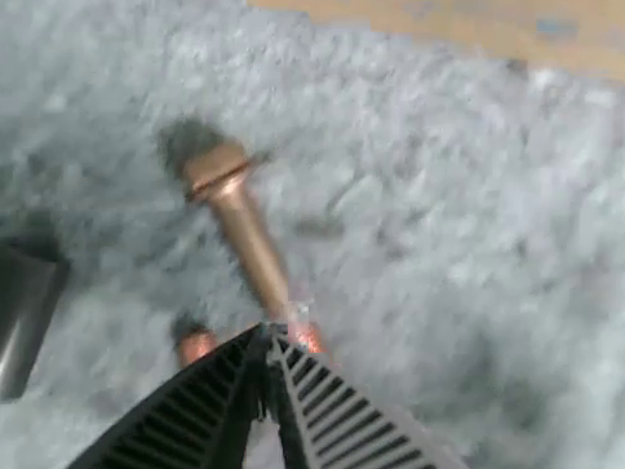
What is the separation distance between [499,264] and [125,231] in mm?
99

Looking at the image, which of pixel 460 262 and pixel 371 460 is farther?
pixel 460 262

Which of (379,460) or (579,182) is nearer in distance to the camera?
(379,460)

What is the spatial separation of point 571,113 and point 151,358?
130 mm

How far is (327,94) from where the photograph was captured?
151 millimetres

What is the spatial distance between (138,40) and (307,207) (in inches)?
2.27

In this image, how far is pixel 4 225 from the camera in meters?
0.136

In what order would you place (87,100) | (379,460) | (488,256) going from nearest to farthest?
1. (379,460)
2. (87,100)
3. (488,256)

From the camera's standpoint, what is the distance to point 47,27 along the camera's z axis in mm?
137

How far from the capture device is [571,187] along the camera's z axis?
6.48 inches

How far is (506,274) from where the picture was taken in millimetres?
162

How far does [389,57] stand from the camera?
0.154 meters

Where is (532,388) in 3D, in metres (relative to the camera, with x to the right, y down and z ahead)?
(0.061, 0.043, 0.164)

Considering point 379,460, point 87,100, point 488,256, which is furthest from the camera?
point 488,256

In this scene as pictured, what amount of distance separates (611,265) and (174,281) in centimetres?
12.1

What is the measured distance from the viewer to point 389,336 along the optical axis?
0.511ft

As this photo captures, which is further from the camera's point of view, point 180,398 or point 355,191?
point 355,191

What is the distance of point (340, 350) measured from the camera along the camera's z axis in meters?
0.153

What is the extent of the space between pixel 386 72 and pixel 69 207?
3.41 inches

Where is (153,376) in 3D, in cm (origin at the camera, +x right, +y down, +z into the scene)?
(-4.0, 3.6, 14.4)

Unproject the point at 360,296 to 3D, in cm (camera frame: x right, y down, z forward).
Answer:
(1.3, 1.6, 15.4)

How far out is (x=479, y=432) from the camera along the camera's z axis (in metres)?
0.161

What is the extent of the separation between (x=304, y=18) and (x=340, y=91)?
0.065 ft
